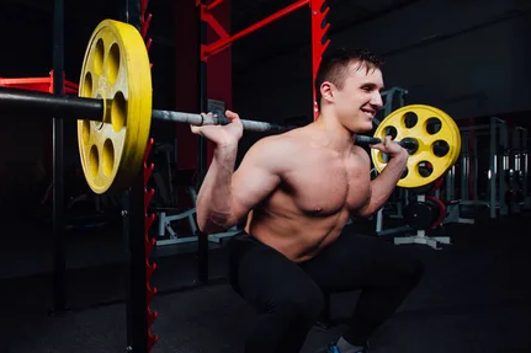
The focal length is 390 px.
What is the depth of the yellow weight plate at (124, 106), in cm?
79.5
